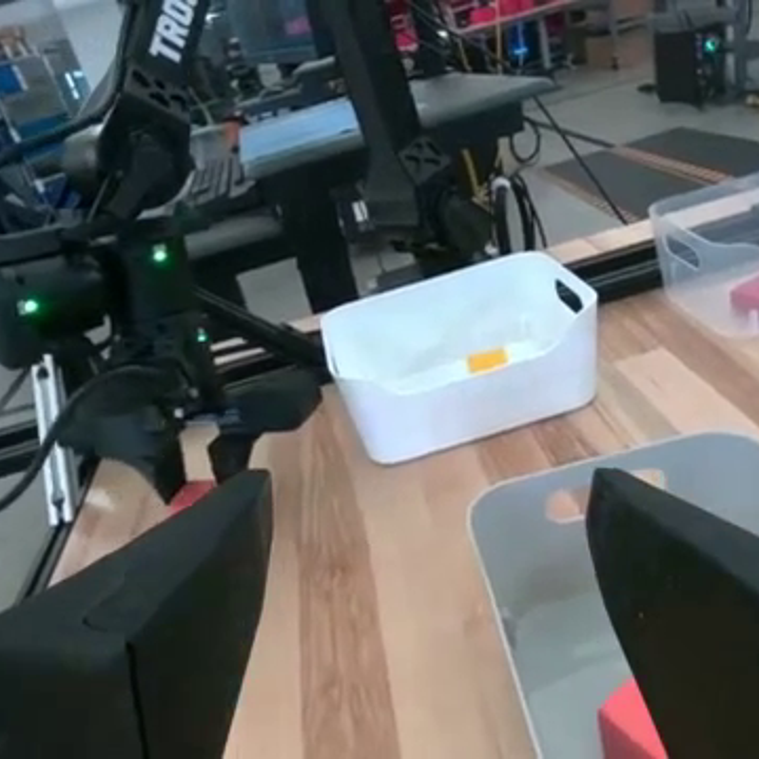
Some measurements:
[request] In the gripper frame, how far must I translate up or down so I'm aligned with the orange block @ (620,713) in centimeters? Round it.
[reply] Down: 16 cm
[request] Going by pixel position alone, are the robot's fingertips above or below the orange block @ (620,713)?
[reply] Above
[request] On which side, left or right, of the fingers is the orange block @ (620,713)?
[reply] Right
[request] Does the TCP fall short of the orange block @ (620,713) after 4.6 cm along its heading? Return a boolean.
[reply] True
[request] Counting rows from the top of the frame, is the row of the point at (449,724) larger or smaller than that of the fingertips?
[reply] Larger
